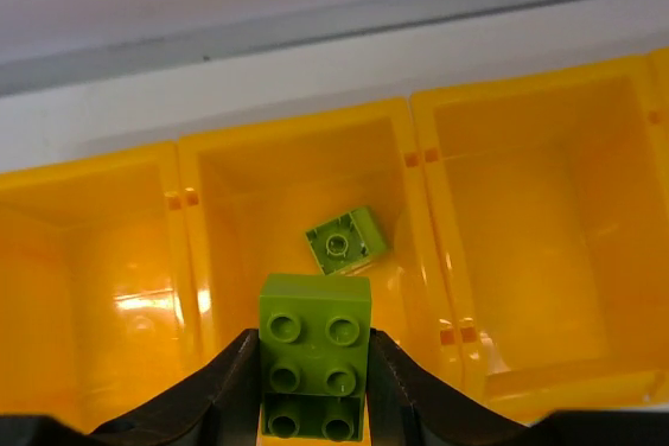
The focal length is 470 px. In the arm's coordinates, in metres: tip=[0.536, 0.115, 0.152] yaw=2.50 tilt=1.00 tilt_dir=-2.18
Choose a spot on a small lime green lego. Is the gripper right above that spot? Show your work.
Small lime green lego: pixel (314, 317)
Going straight down, the gripper lands at: (312, 339)
Error right in the picture ≈ 0.002 m
Error up in the picture ≈ 0.006 m
Picture right, in the arm's axes = (cos(yaw), sin(yaw)) = (cos(2.50), sin(2.50)) = (-0.801, 0.598)
Picture up, in the arm's axes = (-sin(yaw), cos(yaw)) = (-0.598, -0.801)
Move = error right × picture right + error up × picture up = 0.002 × (-0.801, 0.598) + 0.006 × (-0.598, -0.801) = (-0.005, -0.004) m
Target = tip + move = (0.536, 0.115) + (-0.005, -0.004) = (0.531, 0.111) m
Length of the move = √((-0.005)² + (-0.004)²) = 0.006 m
Lined up (within 0.02 m)? 0.006 < 0.02, so yes
